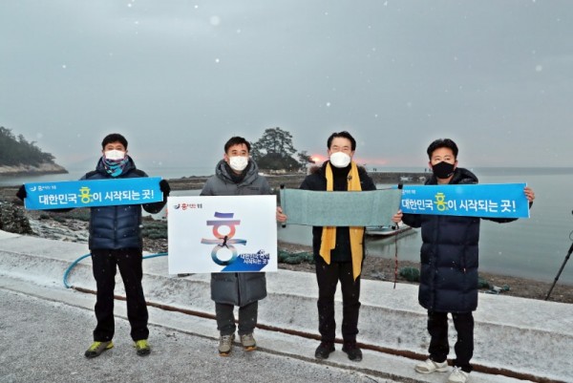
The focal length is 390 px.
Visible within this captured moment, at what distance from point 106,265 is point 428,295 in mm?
3105

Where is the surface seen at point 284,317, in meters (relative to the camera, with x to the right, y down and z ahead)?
(-0.03, 1.44, 4.49)

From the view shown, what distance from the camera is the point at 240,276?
4004 mm

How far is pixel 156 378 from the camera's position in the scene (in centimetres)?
336

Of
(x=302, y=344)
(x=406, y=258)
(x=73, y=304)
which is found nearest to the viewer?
(x=302, y=344)

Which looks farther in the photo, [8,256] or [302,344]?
[8,256]

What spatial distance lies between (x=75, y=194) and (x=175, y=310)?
1.90m

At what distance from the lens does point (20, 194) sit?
163 inches

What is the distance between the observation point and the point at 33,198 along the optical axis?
4.20 meters

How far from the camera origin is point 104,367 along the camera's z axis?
11.8ft

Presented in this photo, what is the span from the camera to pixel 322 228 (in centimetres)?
374

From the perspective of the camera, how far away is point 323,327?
3.75 m

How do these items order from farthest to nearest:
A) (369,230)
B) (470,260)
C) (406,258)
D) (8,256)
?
(369,230) > (406,258) > (8,256) > (470,260)

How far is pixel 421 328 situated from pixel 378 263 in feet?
47.9

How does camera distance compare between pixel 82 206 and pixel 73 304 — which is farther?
pixel 73 304

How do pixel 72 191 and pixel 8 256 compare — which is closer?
pixel 72 191

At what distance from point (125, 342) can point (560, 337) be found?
13.6ft

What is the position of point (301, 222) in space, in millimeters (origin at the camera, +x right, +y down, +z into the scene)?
(141, 291, 3744)

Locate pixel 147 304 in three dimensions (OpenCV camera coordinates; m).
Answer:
(-1.84, 1.49, 5.21)

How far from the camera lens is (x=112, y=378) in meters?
3.40

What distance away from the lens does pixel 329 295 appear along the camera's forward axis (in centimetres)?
377

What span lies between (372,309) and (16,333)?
3910 millimetres

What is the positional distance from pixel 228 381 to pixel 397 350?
161cm
